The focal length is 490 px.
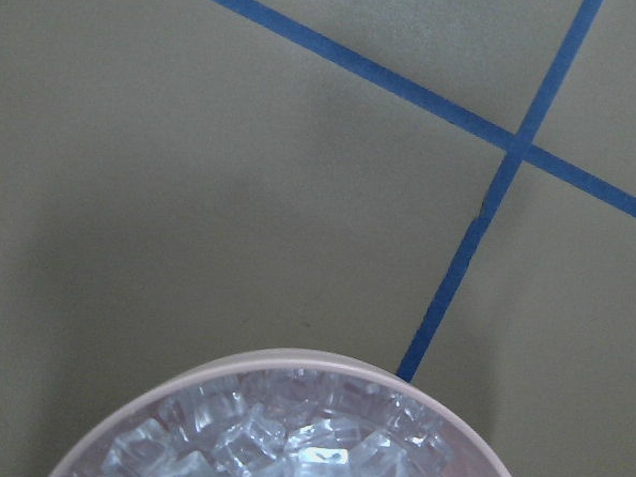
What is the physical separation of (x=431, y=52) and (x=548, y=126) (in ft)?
0.25

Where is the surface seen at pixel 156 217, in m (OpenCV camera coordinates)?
(-0.086, -0.011, 0.263)

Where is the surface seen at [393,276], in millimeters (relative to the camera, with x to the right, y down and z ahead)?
(42, 21, 274)

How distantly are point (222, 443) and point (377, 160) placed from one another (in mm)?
159

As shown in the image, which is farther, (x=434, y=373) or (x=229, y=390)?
(x=434, y=373)

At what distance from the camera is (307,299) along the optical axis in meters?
0.27

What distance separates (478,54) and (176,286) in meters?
0.21

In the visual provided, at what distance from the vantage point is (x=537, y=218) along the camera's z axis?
27.6 centimetres

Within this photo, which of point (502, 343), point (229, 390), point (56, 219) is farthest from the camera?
point (502, 343)

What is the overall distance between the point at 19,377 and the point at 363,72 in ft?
0.81

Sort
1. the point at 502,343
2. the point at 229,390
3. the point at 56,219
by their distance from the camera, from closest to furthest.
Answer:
1. the point at 229,390
2. the point at 56,219
3. the point at 502,343

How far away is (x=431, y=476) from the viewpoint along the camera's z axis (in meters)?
0.23

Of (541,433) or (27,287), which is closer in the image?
(27,287)

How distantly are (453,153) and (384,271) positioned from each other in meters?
0.07

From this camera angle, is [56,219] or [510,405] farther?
[510,405]

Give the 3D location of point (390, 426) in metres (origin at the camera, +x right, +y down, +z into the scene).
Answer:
(0.032, 0.082, 0.216)

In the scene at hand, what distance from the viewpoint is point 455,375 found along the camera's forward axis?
0.921 ft

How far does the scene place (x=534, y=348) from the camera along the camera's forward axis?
28.2cm

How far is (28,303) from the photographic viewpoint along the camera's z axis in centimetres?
26.3

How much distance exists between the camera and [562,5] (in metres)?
0.27

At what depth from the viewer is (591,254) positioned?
0.28 m

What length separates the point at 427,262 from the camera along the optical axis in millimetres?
274

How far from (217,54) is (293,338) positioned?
0.16 meters
